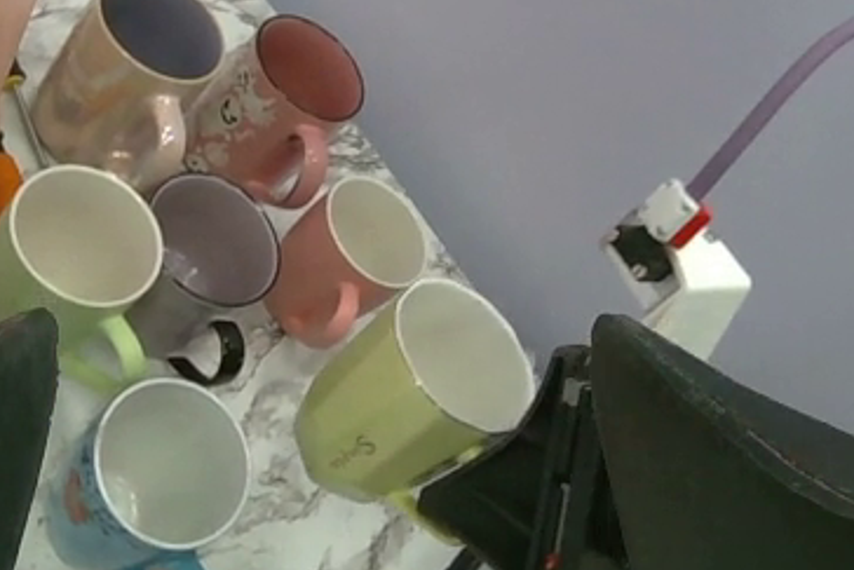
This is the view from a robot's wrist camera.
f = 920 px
Question: Any idea how wide the yellow-green mug at (395, 411) is?
Answer: Maybe 7.4 centimeters.

Question: Depth of the blue handle from the viewer?
Answer: I'd estimate 42.5 centimeters.

Question: What is the longest measurement of the yellow-green mug at (395, 411)?
Answer: Estimated 12.0 centimeters.

